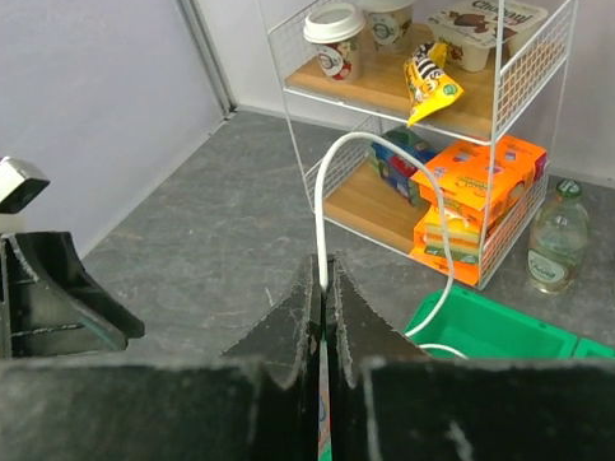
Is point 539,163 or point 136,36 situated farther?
point 136,36

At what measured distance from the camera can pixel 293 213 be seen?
834mm

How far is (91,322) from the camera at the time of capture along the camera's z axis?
1.310 ft

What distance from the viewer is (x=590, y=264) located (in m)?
0.642

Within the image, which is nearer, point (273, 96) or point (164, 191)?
point (164, 191)

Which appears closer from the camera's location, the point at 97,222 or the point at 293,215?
the point at 293,215

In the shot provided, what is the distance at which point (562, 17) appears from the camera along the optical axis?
1.711 ft

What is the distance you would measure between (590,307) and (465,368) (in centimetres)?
66.8

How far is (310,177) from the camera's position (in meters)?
0.883

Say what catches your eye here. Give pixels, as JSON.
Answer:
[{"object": "white cable", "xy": [320, 217]}]

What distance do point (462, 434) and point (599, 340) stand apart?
2.123 ft

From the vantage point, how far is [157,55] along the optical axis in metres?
0.971

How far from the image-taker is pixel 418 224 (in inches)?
26.36

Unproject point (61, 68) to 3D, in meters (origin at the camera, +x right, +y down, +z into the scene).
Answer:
(-0.407, -0.270, 0.827)

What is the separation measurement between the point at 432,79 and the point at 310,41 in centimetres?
15.6

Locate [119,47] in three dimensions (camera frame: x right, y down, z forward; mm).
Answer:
(-342, -332, 900)

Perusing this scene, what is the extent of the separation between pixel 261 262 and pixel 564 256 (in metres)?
0.427

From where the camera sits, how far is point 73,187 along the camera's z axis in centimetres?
91.1
